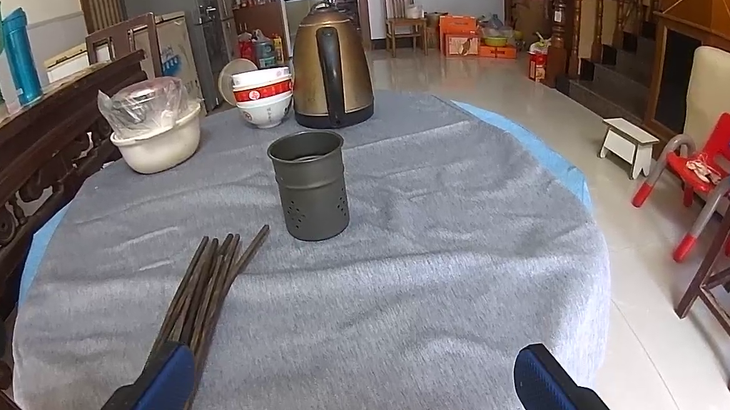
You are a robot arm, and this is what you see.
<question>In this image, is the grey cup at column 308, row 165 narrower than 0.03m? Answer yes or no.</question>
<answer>No</answer>
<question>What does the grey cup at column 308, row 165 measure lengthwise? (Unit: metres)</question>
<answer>About 0.126m</answer>
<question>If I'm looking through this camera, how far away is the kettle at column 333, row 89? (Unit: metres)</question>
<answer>About 0.608m</answer>
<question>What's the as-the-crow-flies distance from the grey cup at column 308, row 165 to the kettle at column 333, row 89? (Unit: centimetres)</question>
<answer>About 29.3cm</answer>
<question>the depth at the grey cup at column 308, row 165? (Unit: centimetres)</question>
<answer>About 37.2cm</answer>
